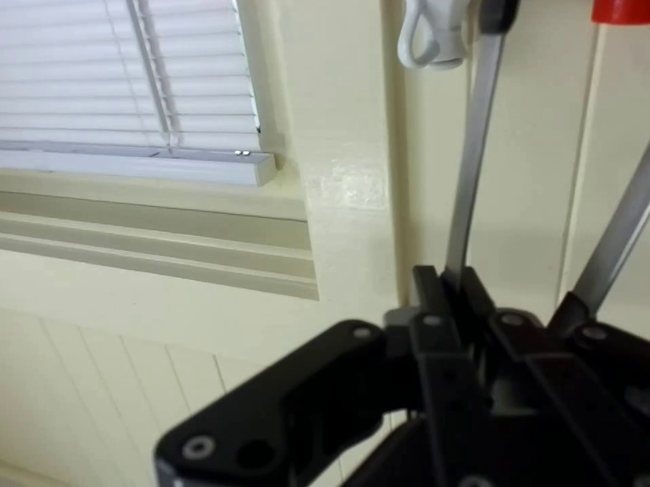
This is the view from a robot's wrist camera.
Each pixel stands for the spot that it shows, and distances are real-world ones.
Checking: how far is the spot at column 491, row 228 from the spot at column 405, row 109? 12.9 cm
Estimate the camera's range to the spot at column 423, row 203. 44.1 cm
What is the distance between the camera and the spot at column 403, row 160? 42.5 cm
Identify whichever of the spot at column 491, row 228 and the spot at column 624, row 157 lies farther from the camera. the spot at column 491, row 228
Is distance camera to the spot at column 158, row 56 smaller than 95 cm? yep
